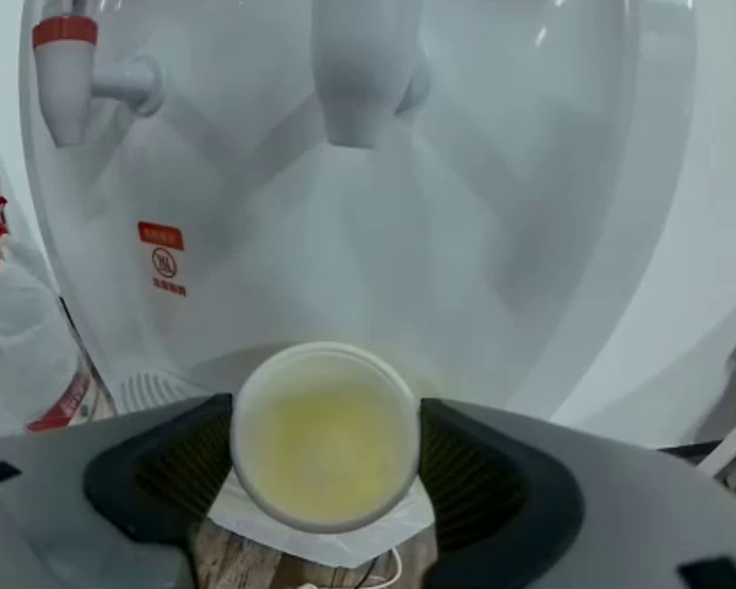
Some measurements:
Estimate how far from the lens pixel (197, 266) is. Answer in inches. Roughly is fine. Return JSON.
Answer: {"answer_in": 4}
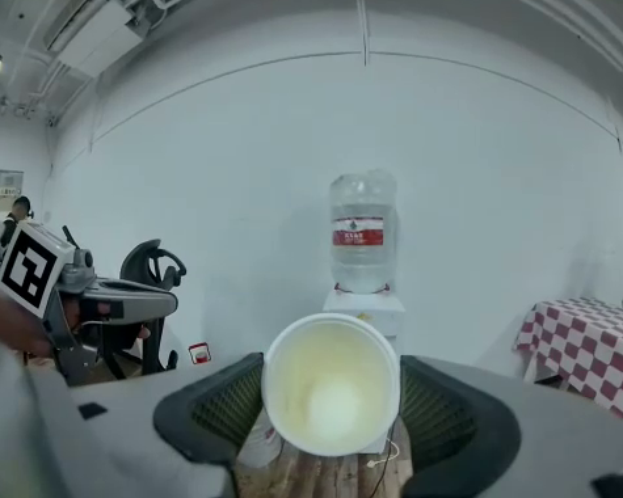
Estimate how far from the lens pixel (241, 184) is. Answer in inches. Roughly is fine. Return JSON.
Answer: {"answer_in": 39}
